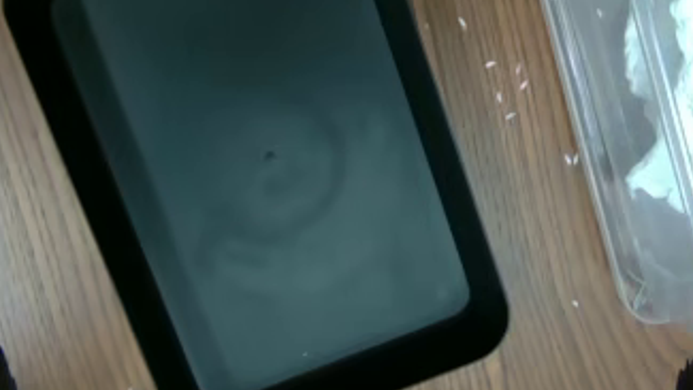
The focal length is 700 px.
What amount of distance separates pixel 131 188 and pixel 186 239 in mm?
42

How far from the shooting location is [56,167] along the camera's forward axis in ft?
1.23

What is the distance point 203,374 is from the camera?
406 mm

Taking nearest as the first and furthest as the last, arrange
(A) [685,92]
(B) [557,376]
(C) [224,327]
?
(A) [685,92] → (C) [224,327] → (B) [557,376]

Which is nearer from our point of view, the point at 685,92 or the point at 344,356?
the point at 685,92

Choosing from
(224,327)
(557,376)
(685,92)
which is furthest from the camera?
(557,376)

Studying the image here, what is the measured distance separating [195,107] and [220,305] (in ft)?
0.37

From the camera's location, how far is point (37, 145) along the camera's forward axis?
37.3 centimetres

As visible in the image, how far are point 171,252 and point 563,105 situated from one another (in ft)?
0.79

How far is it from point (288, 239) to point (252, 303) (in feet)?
0.14

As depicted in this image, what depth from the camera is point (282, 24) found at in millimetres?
373

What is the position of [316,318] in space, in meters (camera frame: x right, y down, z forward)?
(-0.017, 0.070, 0.407)

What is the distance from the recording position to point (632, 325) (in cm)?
43.0

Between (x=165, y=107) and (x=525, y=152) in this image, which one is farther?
(x=525, y=152)

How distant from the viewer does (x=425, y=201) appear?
1.313ft

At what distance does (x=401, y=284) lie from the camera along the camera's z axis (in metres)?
0.41

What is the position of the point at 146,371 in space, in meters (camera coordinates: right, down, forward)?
(-0.114, 0.100, 0.402)

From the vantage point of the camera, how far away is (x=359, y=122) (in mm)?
388

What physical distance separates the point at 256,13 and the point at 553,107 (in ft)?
0.58

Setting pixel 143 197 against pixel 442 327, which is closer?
pixel 143 197

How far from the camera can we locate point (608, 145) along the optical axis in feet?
1.33

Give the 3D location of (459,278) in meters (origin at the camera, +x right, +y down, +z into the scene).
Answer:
(0.066, 0.048, 0.411)

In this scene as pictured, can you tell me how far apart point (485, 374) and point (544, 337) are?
42 mm
